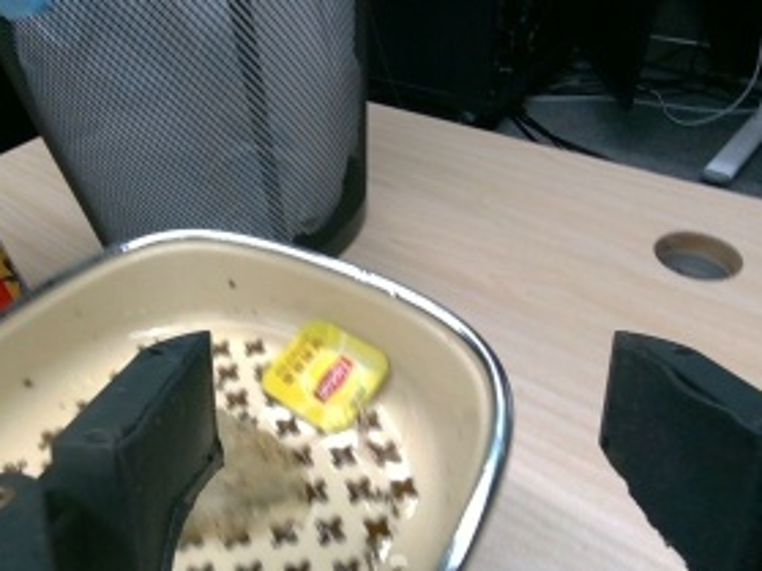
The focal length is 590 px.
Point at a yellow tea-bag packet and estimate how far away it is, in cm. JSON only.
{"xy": [323, 375], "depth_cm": 17.3}
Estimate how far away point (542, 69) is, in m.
1.969
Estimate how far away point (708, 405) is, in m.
0.073
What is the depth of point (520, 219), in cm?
40.5
